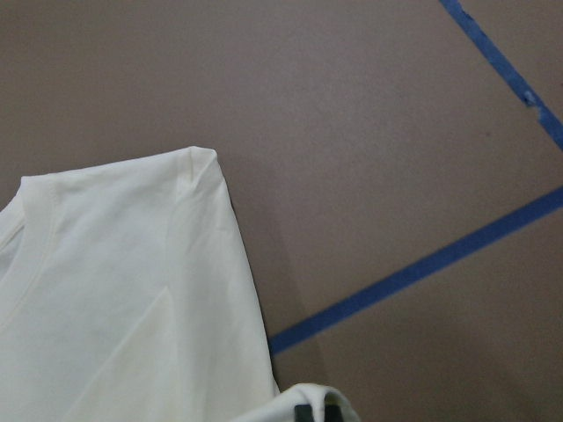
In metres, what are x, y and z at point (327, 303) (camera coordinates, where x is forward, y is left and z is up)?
(0.236, -0.026, -0.055)

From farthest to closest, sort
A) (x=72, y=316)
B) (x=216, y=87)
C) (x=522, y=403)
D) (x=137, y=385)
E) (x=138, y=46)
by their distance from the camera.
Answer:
1. (x=138, y=46)
2. (x=216, y=87)
3. (x=72, y=316)
4. (x=137, y=385)
5. (x=522, y=403)

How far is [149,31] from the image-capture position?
1.075ft

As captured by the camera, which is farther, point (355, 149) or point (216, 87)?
point (216, 87)

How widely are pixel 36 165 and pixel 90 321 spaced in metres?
0.131

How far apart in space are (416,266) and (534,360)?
0.073 m

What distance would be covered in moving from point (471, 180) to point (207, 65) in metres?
0.203

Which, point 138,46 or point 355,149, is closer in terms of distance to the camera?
point 355,149

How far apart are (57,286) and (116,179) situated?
0.081m

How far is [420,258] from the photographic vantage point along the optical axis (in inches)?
9.22

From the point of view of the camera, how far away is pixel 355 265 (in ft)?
0.786

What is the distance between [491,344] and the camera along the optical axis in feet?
0.701

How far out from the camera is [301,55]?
0.293m

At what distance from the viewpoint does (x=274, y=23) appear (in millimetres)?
306

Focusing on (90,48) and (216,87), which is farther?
(90,48)

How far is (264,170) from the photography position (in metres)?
0.270

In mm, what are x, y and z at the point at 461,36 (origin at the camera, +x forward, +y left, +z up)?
(273, -120, 117)

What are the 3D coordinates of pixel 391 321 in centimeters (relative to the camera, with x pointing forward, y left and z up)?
(22.6, -6.1, -6.2)

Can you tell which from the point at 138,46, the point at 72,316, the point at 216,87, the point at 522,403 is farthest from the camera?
the point at 138,46

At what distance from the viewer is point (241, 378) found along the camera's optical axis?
226mm

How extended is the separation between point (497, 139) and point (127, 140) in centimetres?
25.0

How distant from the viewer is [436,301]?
225 mm

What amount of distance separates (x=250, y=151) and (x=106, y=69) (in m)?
0.146
